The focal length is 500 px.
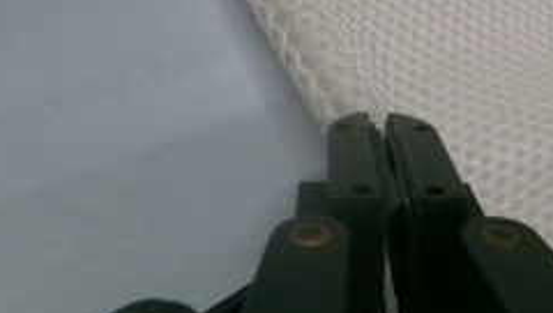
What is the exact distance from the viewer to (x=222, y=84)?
5.12 inches

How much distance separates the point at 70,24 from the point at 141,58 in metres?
0.019

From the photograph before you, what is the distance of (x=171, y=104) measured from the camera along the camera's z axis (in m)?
0.126

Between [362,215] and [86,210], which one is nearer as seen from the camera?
[362,215]

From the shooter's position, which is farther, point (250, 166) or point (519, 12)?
point (519, 12)

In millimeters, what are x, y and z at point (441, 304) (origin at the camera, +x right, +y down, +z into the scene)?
(26, 24, 79)

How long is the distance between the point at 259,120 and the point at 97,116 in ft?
0.124

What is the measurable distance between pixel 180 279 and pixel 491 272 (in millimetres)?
74

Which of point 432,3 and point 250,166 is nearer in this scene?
point 250,166

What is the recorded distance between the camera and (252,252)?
0.397ft

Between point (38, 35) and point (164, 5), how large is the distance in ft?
0.101

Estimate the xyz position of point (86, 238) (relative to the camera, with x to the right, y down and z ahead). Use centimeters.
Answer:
(-4.1, 1.8, 11.4)

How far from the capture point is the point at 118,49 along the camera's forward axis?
0.126m

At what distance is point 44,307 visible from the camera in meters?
0.110

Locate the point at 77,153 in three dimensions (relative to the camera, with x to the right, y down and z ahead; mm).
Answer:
(-45, -1, 118)

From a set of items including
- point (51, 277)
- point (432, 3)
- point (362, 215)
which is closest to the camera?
point (362, 215)

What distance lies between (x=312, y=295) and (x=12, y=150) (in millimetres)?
85

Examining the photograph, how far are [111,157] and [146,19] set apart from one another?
3.7 centimetres

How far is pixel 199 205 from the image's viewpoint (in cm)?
12.1

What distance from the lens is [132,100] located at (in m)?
0.124

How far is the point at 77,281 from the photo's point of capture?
0.112 meters

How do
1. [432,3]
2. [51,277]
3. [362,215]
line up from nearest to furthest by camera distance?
[362,215] → [51,277] → [432,3]

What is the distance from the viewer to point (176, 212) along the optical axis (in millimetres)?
120
